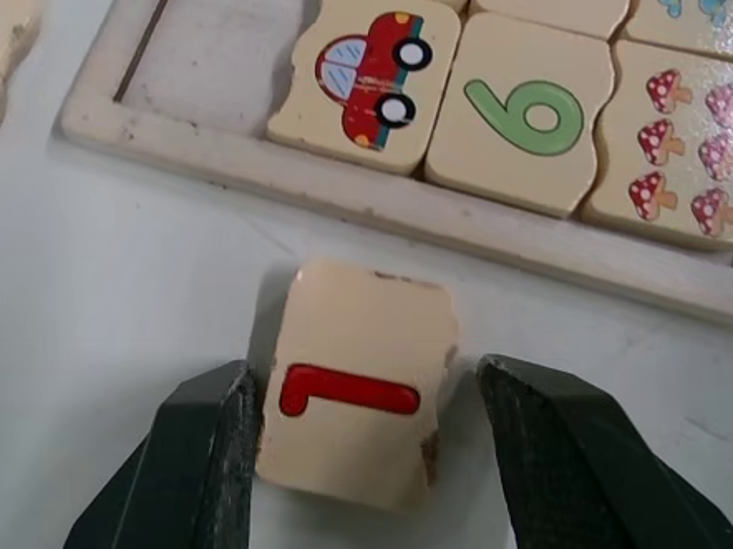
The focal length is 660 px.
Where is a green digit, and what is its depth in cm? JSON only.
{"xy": [504, 116], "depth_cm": 11.2}
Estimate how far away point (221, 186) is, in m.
0.113
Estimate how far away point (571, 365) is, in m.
0.104
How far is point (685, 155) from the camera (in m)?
0.111
